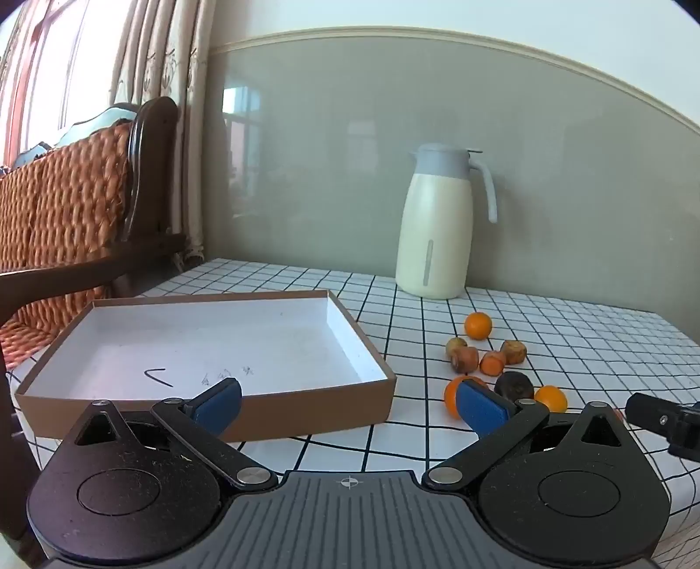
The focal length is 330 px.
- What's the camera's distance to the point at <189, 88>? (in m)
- 0.589 m
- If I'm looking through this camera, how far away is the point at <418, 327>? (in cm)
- 45.6 cm
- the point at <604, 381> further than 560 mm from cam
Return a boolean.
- false
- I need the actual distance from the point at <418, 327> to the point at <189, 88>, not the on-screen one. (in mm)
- 742 mm
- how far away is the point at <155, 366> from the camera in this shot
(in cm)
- 30.0 cm
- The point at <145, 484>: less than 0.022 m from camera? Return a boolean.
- false
